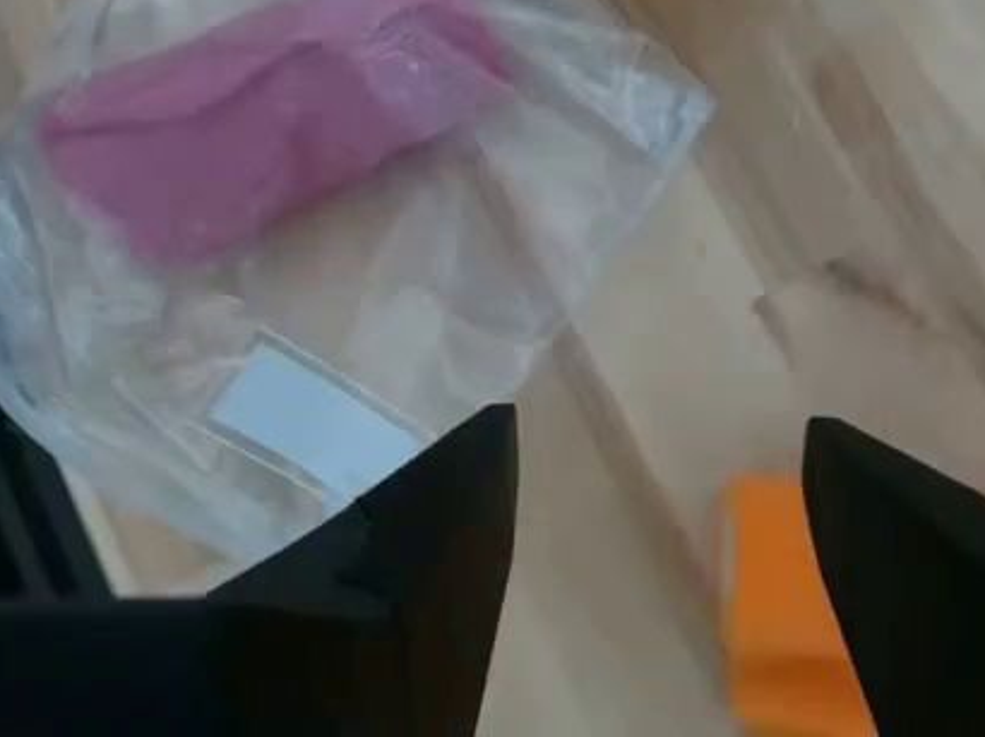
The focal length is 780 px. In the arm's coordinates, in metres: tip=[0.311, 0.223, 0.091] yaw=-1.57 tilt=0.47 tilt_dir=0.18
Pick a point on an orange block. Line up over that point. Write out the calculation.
Orange block: at (779, 594)
Going straight down, the gripper lands at: (669, 418)
Offset right in the picture ≈ 0.023 m
Offset up in the picture ≈ -0.037 m
Picture right, in the arm's axes = (cos(yaw), sin(yaw)) = (cos(-1.57), sin(-1.57)) = (0.001, -1.000)
Picture up, in the arm's axes = (-sin(yaw), cos(yaw)) = (1.000, 0.001)
Move = offset right × picture right + offset up × picture up = 0.023 × (0.001, -1.000) + (-0.037) × (1.000, 0.001) = (-0.037, -0.023) m
Target = tip + move = (0.311, 0.223) + (-0.037, -0.023) = (0.274, 0.200) m
Length of the move = √((-0.037)² + (-0.023)²) = 0.044 m
Already lined up (within 0.02 m)? 0.044 ≥ 0.02, so no
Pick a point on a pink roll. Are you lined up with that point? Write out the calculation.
Pink roll: at (279, 92)
Going straight down, the gripper lands at: (669, 418)
Offset right in the picture ≈ -0.107 m
Offset up in the picture ≈ 0.090 m
Picture right, in the arm's axes = (cos(yaw), sin(yaw)) = (cos(-1.57), sin(-1.57)) = (0.001, -1.000)
Picture up, in the arm's axes = (-sin(yaw), cos(yaw)) = (1.000, 0.001)
Move = offset right × picture right + offset up × picture up = -0.107 × (0.001, -1.000) + 0.090 × (1.000, 0.001) = (0.090, 0.107) m
Target = tip + move = (0.311, 0.223) + (0.090, 0.107) = (0.401, 0.330) m
Length of the move = √(0.090² + 0.107²) = 0.140 m
Lined up (within 0.02 m)? 0.140 ≥ 0.02, so no
